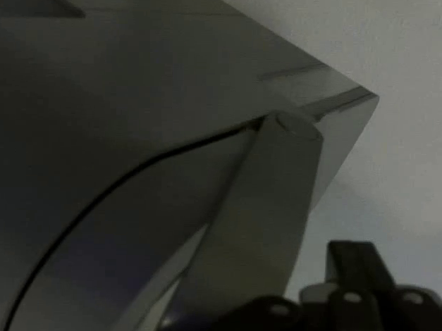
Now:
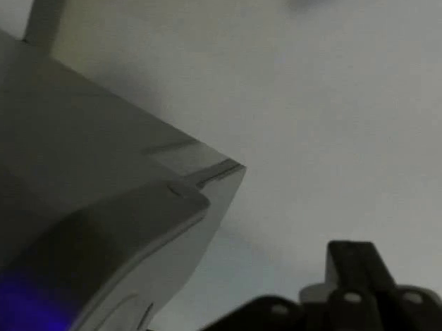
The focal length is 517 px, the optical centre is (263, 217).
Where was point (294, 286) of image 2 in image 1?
[412, 249]
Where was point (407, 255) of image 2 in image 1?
out of view
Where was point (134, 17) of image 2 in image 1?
out of view
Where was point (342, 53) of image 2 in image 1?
out of view
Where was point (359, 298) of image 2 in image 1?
on the gripper
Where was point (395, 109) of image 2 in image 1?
out of view
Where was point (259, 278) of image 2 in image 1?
[374, 237]
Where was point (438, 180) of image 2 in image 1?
out of view
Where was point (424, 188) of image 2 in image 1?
out of view
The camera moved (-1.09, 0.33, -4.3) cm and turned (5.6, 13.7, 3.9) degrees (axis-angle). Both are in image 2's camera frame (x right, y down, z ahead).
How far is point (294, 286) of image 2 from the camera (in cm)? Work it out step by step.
Same point in image 1: (412, 249)
Lens distortion: small
Corrected for the turn = (412, 249) rotated by (-5.6, -13.7, -3.9) degrees = (289, 292)
Parallax in y = 292 − 286 = 6 px, too small to triangulate
Estimated depth ≈ 83.4 cm
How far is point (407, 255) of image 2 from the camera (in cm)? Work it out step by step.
Same point in image 1: out of view, so can't triangulate
Estimated depth ≈ 77.1 cm
